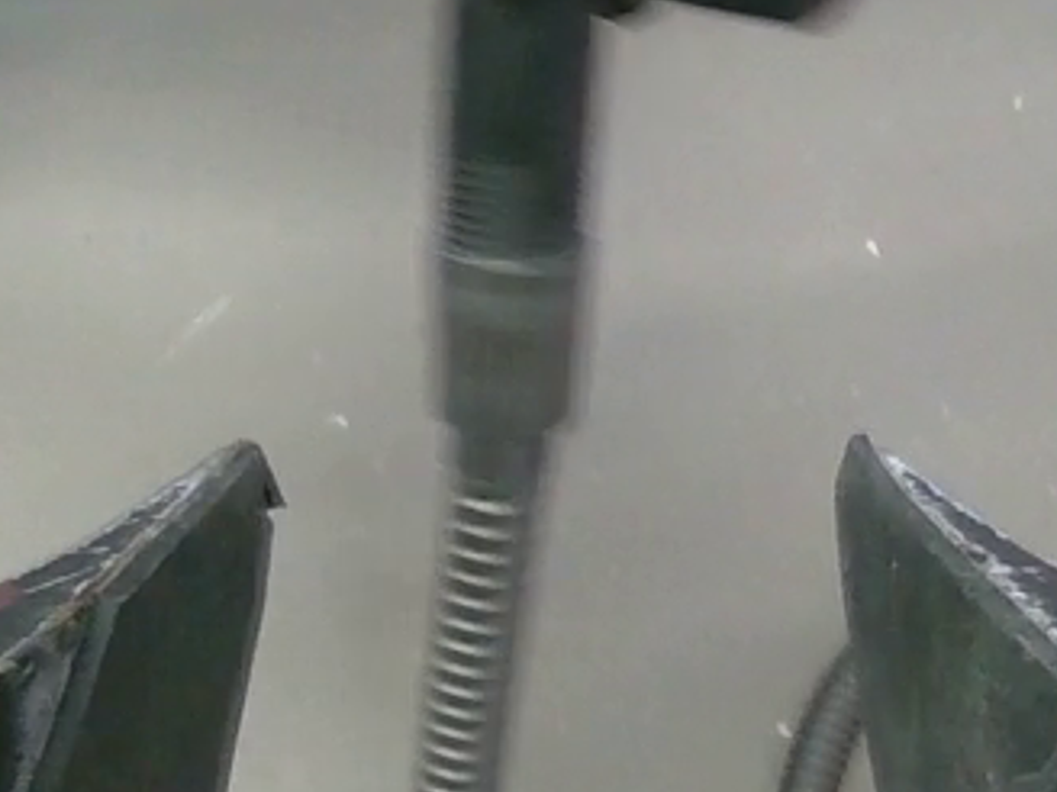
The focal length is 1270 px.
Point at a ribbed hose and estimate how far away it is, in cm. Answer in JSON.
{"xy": [478, 587], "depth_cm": 17.9}
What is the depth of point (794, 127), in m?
0.449
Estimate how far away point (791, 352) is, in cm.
38.8
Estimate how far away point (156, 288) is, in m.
0.363
